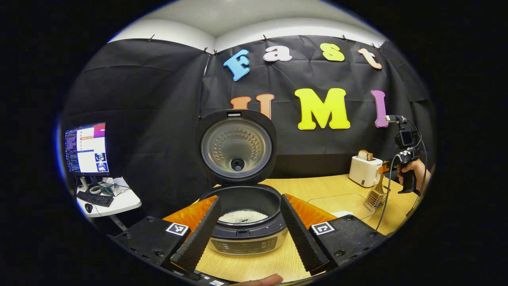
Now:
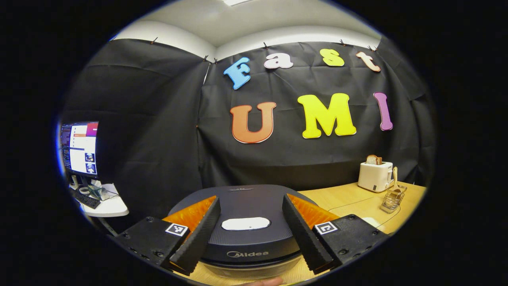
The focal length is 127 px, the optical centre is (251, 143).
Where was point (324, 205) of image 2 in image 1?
[314, 194]
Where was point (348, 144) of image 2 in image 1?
[342, 137]
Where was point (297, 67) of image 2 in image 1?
[295, 60]
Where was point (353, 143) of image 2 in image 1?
[347, 136]
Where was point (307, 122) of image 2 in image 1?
[303, 114]
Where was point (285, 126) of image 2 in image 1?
[282, 117]
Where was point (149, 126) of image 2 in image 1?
[154, 120]
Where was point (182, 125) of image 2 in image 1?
[185, 117]
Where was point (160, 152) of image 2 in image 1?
[165, 143]
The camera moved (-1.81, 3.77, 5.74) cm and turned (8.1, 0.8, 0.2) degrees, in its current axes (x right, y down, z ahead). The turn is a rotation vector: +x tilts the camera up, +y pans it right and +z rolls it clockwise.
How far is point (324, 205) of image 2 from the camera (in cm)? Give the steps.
In image 1: (314, 194)
Lens distortion: too large to triangulate
Depth by eye ≈ 37.6 cm
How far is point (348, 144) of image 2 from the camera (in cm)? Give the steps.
In image 1: (342, 137)
Lens distortion: too large to triangulate
Depth by eye ≈ 52.9 cm
